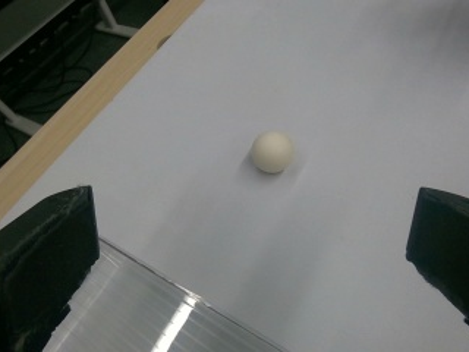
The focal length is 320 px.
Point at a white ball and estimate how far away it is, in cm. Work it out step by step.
Position in the image: (273, 145)
Edges: (251, 152), (292, 152)
Span in pixels = 292 - 251 = 41 px
True span ≈ 3.8 cm
Distance from the camera = focal length × true span / span in pixels = 320 × 3.8 / 41 = 29.7 cm
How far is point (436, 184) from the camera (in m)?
0.28
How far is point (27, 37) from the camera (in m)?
1.50
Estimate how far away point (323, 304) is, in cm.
24.8
